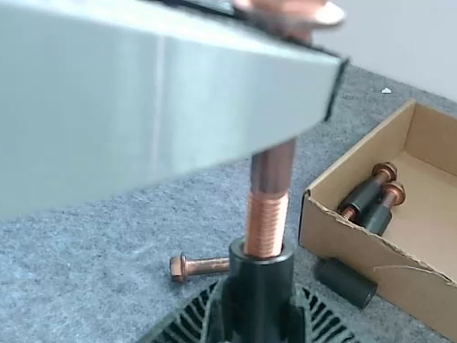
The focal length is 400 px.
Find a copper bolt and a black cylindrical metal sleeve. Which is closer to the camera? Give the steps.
Copper bolt: pixel (182, 268), depth: about 25.1 cm
Black cylindrical metal sleeve: pixel (260, 283), depth: about 11.1 cm
Compare the depths: 11.1 < 25.1
Closer to the camera: black cylindrical metal sleeve
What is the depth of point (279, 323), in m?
0.12
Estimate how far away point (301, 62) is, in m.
0.07
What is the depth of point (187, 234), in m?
0.29
